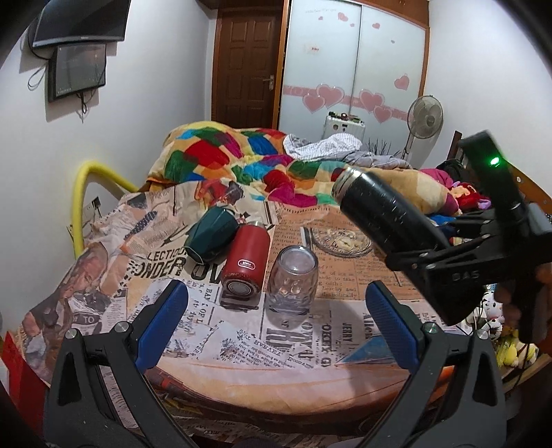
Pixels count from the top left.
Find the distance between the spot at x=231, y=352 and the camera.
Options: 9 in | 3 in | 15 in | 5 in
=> 9 in
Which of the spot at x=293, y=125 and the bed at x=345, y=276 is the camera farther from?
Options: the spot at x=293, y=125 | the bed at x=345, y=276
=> the spot at x=293, y=125
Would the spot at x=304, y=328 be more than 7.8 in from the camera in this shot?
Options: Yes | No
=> Yes
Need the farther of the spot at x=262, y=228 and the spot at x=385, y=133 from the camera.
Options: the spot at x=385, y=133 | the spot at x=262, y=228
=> the spot at x=385, y=133
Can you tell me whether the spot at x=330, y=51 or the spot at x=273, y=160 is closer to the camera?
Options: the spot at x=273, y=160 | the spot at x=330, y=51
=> the spot at x=273, y=160
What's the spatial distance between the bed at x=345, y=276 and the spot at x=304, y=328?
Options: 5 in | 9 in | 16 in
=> 5 in
